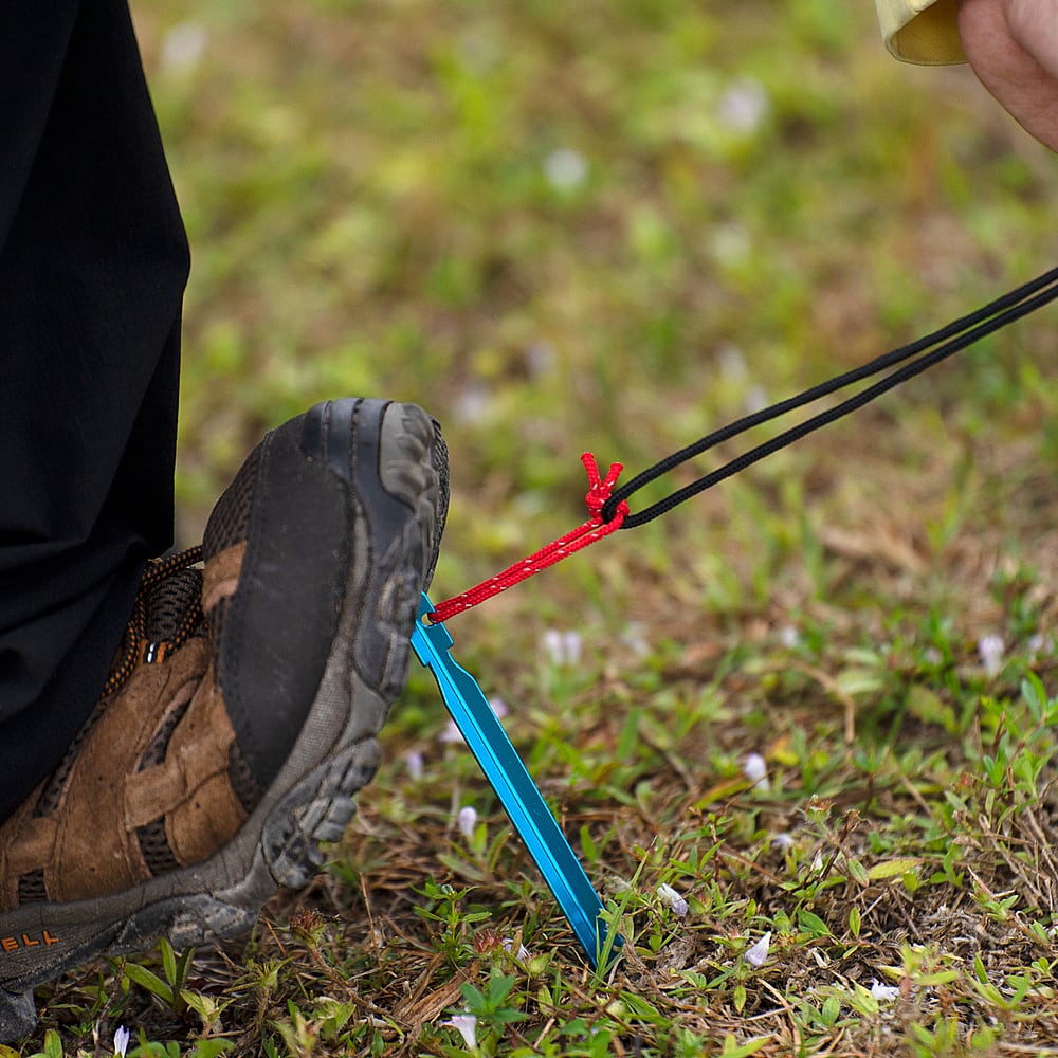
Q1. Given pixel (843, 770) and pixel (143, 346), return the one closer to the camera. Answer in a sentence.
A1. Pixel (143, 346) is closer to the camera.

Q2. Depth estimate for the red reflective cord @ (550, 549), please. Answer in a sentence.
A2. The depth is 694 mm.

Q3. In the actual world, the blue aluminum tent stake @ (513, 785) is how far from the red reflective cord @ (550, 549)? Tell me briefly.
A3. Around 90 mm, point to point.

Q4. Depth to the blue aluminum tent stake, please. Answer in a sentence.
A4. It's 665 mm away.

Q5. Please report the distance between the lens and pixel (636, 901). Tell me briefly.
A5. 702 mm, roughly.

